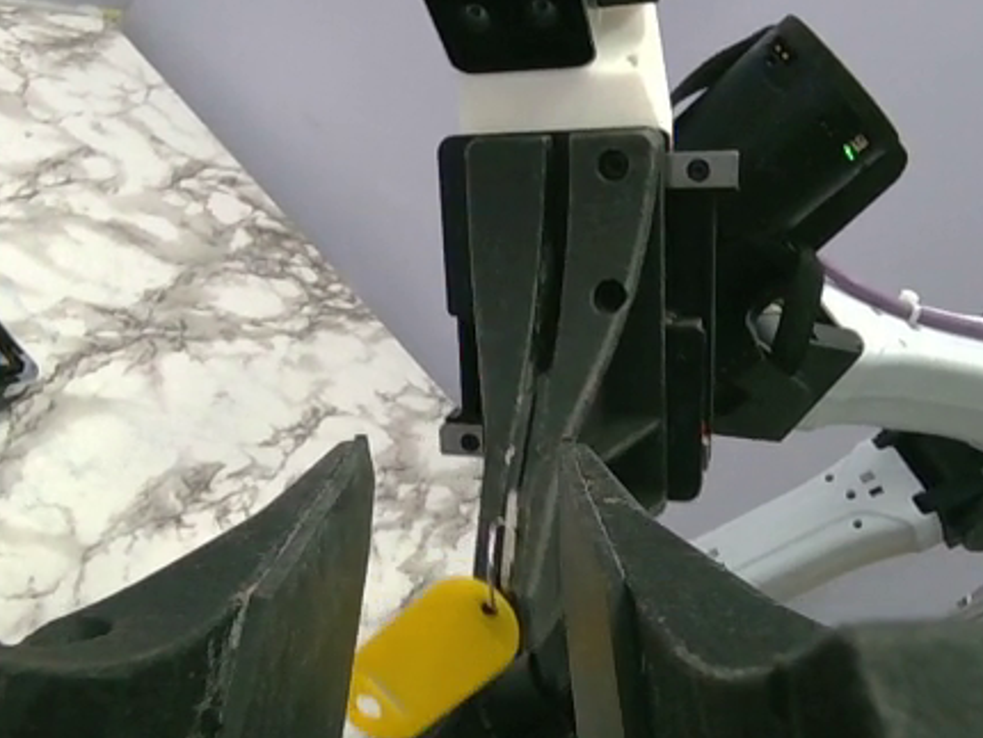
The yellow tag at pixel (458, 634) sits 5.1 cm from the gripper's fingertips.
